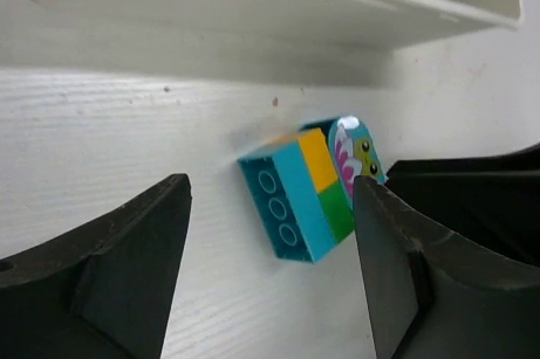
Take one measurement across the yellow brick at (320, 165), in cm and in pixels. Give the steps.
Physical size ≈ 3.3 cm
Endpoints: (308, 131), (328, 186)
Size in the image = √((328 - 308)² + (186 - 131)²) = 59 px
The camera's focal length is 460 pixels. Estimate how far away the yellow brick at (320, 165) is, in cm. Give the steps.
Distance = focal length × physical size / size in the image = 460 × 3.3 / 59 = 25.7 cm
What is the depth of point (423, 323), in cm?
7.7
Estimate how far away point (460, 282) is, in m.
0.063
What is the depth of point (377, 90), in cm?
34.4
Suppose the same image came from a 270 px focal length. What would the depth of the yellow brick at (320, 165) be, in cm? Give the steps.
Distance = focal length × physical size / size in the image = 270 × 3.3 / 59 = 15.1 cm
